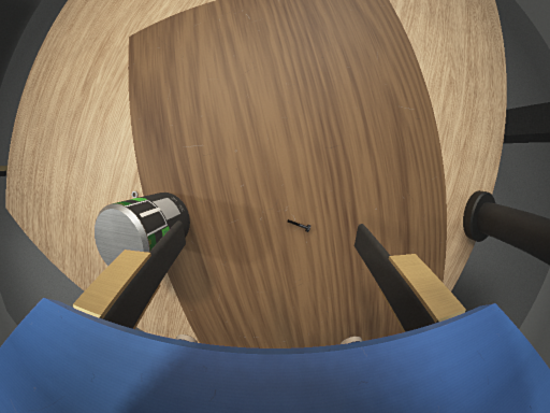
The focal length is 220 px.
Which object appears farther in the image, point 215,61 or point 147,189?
point 147,189

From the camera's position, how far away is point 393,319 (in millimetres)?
299

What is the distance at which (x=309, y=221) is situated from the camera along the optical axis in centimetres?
27.1

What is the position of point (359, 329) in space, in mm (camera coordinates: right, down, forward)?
(140, 205, 301)

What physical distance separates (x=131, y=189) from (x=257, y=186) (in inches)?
7.38

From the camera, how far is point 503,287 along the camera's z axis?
1245mm

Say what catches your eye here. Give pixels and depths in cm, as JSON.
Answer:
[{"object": "can", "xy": [138, 224], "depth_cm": 16.2}, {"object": "bolt", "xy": [300, 225], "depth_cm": 26.5}]

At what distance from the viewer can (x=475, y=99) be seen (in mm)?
236

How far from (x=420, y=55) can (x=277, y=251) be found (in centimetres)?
37.9

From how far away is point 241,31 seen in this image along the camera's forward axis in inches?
9.00

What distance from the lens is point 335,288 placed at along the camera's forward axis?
28.7cm

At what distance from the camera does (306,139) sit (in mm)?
254

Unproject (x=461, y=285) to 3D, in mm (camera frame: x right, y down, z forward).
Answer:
(1521, 645, 1215)

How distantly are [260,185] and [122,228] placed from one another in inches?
6.46

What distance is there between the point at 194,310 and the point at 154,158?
234 millimetres

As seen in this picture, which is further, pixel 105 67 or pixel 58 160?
pixel 58 160

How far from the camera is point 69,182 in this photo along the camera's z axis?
265 millimetres
